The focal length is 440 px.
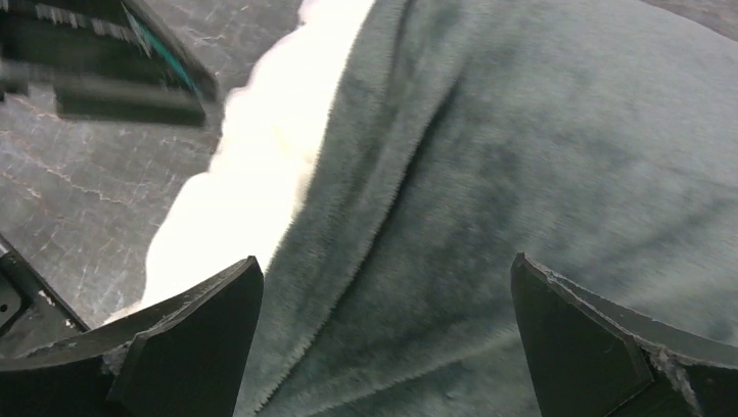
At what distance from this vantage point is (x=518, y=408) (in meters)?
0.166

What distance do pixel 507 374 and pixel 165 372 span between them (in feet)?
0.417

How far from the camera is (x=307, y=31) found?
8.80 inches

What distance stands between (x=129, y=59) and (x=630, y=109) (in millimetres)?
209

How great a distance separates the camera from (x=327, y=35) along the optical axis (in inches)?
8.28

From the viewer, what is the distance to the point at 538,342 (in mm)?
120

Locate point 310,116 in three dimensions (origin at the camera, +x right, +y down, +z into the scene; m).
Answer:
(-0.025, -0.040, 0.192)

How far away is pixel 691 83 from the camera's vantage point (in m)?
0.189

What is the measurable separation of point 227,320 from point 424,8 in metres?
0.159

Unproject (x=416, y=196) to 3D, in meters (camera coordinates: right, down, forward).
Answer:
(0.020, -0.005, 0.179)

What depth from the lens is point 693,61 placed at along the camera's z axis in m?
0.194

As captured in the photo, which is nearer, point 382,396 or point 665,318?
point 665,318

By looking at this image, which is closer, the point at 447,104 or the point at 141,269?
the point at 447,104

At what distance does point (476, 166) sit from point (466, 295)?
0.052 metres

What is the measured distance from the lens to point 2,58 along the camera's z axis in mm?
162

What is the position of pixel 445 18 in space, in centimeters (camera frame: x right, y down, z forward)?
(3.4, -8.5, 19.8)

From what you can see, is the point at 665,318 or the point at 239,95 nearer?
the point at 665,318

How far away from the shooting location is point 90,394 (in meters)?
0.066

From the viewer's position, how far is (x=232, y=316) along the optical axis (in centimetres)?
12.1

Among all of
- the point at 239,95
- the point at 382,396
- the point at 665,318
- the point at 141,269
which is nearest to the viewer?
the point at 665,318

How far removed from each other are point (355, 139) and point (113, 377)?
0.434 ft

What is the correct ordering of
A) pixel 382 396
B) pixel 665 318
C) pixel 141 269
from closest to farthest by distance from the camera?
pixel 665 318
pixel 382 396
pixel 141 269
